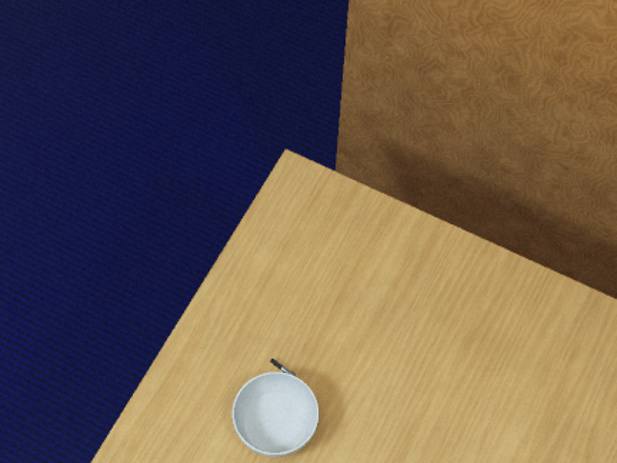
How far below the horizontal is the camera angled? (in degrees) 62 degrees
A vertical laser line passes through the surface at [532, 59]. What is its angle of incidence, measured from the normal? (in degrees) 90 degrees
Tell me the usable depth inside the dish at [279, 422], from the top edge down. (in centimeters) 3.6 centimetres
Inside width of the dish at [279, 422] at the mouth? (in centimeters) 9.0 centimetres
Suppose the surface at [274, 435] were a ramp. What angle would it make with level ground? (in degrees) 0 degrees
